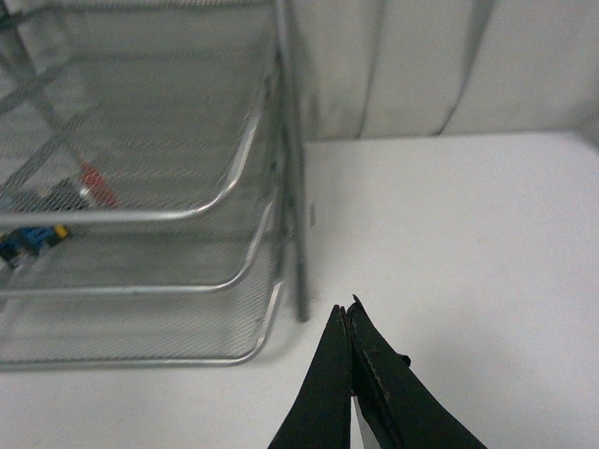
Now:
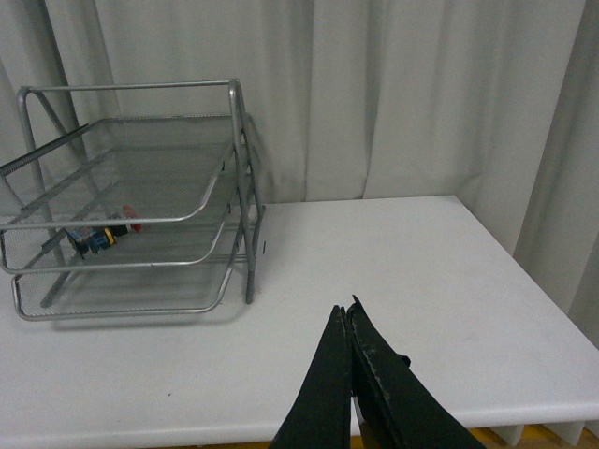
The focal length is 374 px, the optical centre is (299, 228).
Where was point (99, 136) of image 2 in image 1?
[48, 33]
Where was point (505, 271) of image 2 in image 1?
out of view
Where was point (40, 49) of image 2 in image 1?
out of view
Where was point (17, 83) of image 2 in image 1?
out of view
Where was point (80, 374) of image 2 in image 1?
out of view
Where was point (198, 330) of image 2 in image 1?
[227, 374]
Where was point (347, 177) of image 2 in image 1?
[427, 104]
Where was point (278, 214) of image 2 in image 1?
[325, 159]
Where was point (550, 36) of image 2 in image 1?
out of view
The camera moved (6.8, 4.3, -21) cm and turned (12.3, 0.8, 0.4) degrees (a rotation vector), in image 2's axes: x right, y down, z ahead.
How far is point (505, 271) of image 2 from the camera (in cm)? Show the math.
Same point in image 1: out of view, so can't triangulate
Estimated depth ≈ 54.3 cm
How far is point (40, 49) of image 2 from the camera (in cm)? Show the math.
Same point in image 1: out of view, so can't triangulate
Estimated depth ≈ 56.6 cm
